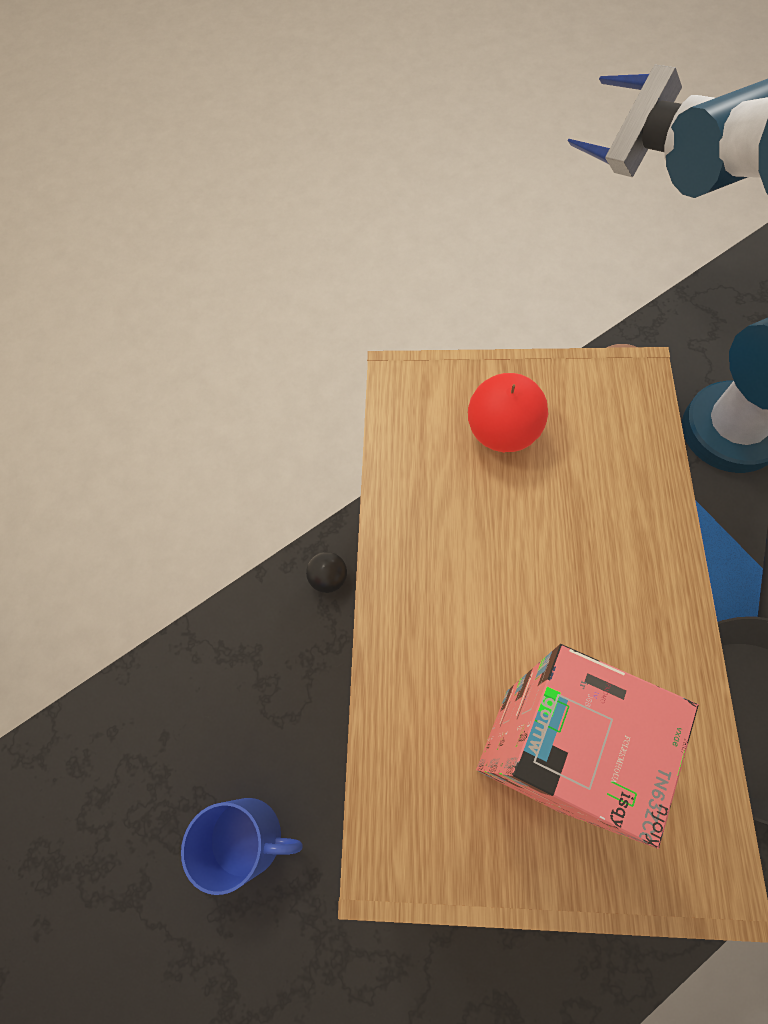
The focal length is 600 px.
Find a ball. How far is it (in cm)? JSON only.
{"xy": [326, 572], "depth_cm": 81.0}
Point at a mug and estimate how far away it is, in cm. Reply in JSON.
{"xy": [232, 845], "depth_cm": 73.6}
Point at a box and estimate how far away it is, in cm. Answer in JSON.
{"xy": [592, 744], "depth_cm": 26.6}
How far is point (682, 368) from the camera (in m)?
0.962
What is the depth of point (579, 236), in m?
2.174
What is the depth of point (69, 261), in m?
2.288
